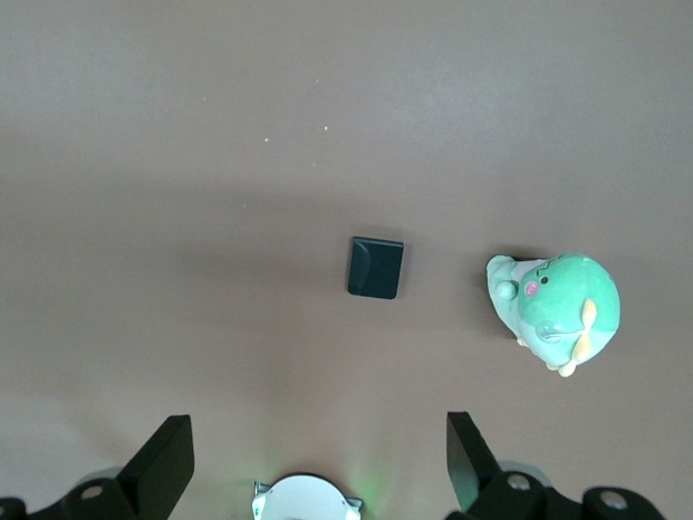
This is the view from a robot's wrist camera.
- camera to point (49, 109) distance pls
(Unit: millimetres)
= 603
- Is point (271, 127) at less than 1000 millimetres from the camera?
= Yes.
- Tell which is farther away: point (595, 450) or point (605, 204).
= point (595, 450)
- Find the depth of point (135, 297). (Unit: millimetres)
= 670
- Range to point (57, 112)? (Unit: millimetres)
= 603
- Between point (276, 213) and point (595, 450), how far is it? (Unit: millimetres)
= 611
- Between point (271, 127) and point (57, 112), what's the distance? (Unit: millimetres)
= 307
